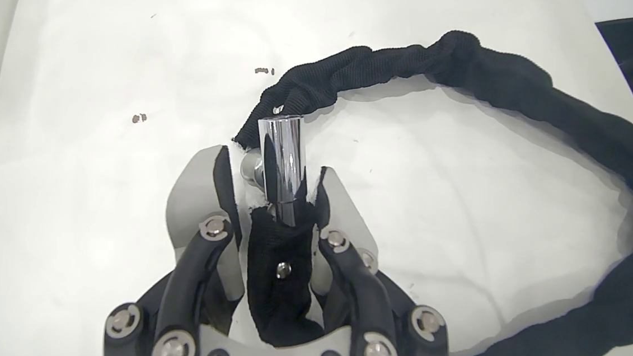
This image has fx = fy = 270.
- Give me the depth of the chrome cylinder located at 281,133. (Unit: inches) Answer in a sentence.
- The chrome cylinder located at 281,133 has a depth from the camera of 4.5 in.
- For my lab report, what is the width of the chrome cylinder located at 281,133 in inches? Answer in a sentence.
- The span of the chrome cylinder located at 281,133 from edge to edge is 0.7 in.
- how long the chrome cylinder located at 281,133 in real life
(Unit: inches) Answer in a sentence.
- The longest visible dimension of the chrome cylinder located at 281,133 is 1.8 in.
